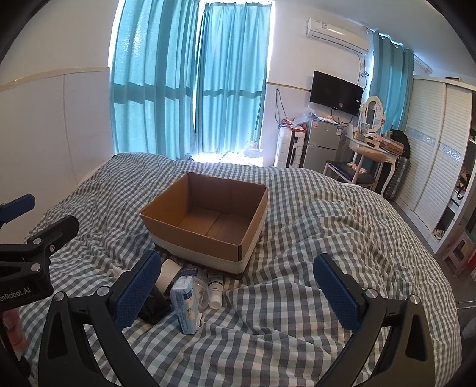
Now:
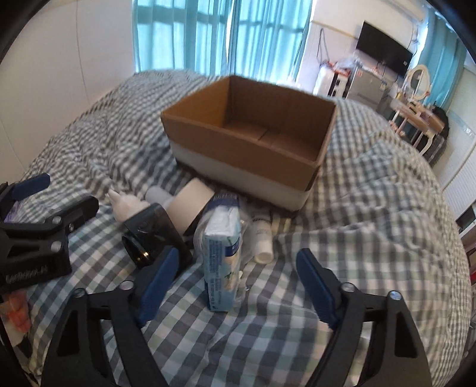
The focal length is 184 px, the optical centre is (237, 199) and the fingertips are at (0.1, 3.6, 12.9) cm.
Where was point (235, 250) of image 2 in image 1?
[189, 296]
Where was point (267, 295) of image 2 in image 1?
[216, 324]
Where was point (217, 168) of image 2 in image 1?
[182, 251]
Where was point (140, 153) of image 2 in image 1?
[128, 239]
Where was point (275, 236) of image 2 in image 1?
[224, 292]
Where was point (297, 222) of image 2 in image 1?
[243, 281]
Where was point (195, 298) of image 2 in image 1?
[174, 327]
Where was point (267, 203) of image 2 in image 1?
[219, 271]
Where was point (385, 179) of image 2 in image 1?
[310, 238]
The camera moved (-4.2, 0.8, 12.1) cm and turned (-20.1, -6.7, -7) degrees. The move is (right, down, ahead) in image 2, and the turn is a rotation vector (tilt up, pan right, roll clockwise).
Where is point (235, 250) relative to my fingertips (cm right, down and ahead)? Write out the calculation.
Match in image 1: (189, 296)
Lens distortion: too large to triangulate
Depth by eye ≈ 10.8 cm
Right of the camera = (x - centre x) × depth / focal length = (235 - 237) × 10.8 / 184 = -0.1 cm
Down from the camera = (y - centre y) × depth / focal length = (250 - 199) × 10.8 / 184 = 3.0 cm
From the fingertips = (right, down, depth) - fingertips = (-0.1, 3.0, 10.8) - (0.1, 3.6, 12.9) = (-0.2, -0.6, -2.1) cm
Between the fingers? maybe
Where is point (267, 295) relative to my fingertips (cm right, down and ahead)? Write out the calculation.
Match in image 1: (216, 324)
Lens distortion: too large to triangulate
Depth by eye ≈ 13.5 cm
Right of the camera ≈ 2.4 cm
Down from the camera ≈ 7.8 cm
From the fingertips = (right, down, depth) - fingertips = (2.4, 7.8, 13.5) - (0.1, 3.6, 12.9) = (2.3, 4.2, 0.6) cm
Between the fingers? no
